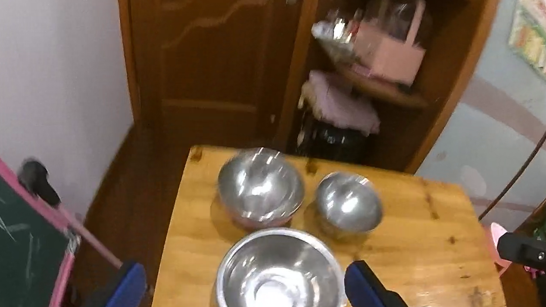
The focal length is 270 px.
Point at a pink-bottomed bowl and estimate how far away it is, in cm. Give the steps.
Position in the image: (260, 186)
Opposite edges: (229, 158), (290, 219)
Span in pixels = sqrt((290 - 229)^2 + (219 - 158)^2) = 86 px
Real span ≈ 12.4 cm
Depth = focal length * real span / span in pixels = 270 * 12.4 / 86 = 38.9 cm
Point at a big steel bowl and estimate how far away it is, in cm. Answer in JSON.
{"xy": [281, 293], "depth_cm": 32.7}
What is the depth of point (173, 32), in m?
1.09
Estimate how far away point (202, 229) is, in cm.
38.5
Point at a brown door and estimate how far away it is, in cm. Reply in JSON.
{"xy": [210, 7], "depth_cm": 99.4}
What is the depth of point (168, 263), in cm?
34.6
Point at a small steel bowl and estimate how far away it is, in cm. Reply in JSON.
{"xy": [348, 203], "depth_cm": 39.6}
